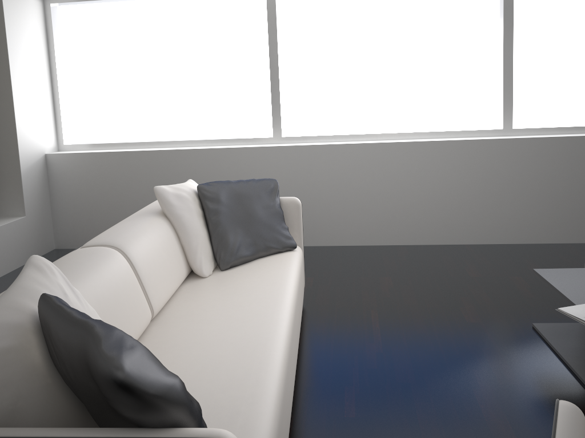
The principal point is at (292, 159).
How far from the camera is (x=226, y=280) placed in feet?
8.14

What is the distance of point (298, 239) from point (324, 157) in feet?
4.13

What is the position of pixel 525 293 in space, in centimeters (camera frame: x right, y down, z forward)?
(144, 83, 310)

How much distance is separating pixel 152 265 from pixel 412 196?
2.54 m

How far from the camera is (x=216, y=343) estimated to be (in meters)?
1.83

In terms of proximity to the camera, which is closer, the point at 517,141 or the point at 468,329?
the point at 468,329

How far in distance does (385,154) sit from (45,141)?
2984mm

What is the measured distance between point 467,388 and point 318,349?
726mm

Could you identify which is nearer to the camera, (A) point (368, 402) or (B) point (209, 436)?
(B) point (209, 436)

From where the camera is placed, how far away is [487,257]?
3.81m

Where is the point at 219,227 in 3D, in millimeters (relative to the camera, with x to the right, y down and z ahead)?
(-394, 374, 2719)

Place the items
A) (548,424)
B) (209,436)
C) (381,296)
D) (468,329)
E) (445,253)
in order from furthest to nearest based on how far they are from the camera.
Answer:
(445,253)
(381,296)
(468,329)
(548,424)
(209,436)

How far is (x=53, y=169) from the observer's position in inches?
176

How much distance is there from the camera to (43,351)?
1222mm

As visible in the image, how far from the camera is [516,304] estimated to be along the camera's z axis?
2.95m

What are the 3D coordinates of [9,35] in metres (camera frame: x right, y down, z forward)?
(-2.27, -0.99, 4.04)

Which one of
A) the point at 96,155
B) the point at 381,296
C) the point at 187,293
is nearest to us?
the point at 187,293

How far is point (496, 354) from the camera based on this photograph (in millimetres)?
2399

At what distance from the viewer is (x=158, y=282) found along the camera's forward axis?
218 centimetres

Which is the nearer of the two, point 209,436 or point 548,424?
point 209,436

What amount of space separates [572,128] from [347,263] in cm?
220

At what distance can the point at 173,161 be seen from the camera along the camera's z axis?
4345 millimetres

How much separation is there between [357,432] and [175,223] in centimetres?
129
